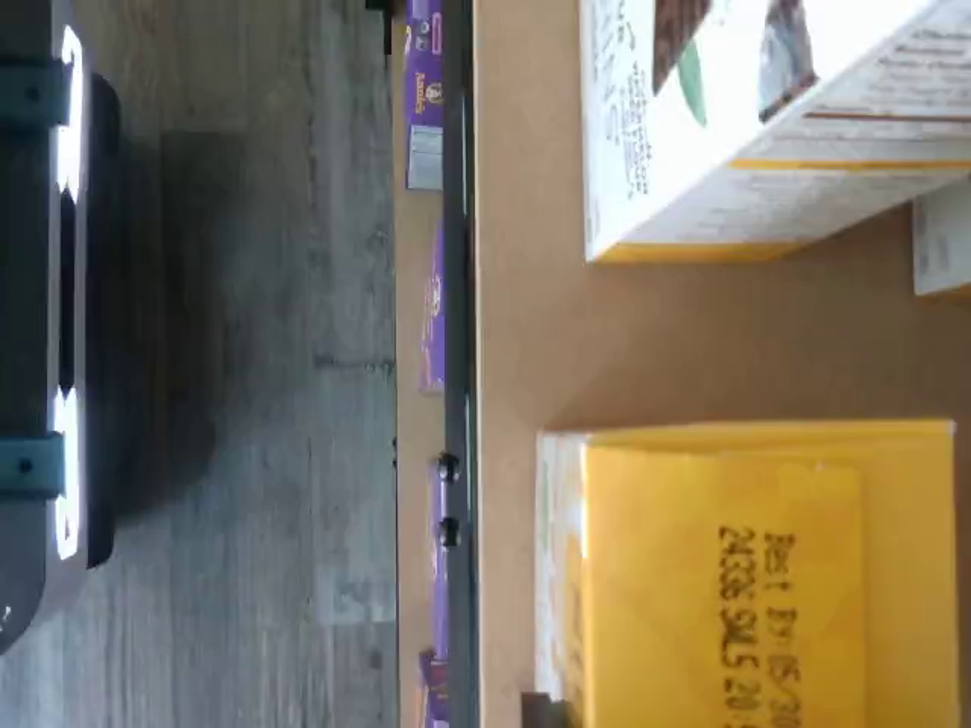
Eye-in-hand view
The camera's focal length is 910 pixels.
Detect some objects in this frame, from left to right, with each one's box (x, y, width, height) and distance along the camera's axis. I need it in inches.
1. purple box: [405, 0, 40, 191], 28.2 in
2. purple box: [419, 649, 30, 79], 32.2 in
3. purple box: [420, 226, 26, 167], 29.8 in
4. purple box: [429, 464, 20, 196], 27.8 in
5. white box: [581, 0, 390, 261], 6.0 in

